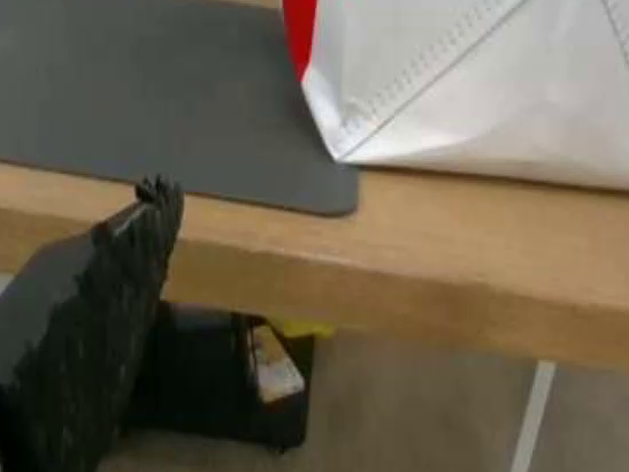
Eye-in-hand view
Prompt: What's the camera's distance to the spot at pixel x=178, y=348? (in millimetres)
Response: roughly 1402 millimetres

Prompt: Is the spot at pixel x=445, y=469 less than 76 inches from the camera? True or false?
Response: true

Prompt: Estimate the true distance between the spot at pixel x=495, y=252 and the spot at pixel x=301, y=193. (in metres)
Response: roughly 0.080 metres

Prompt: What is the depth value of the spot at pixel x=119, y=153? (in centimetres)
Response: roughly 24.6 centimetres

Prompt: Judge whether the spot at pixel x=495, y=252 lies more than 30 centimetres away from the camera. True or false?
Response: false

